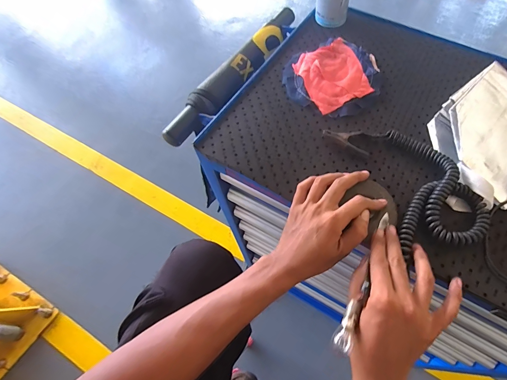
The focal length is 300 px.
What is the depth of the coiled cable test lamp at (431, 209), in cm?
40.6
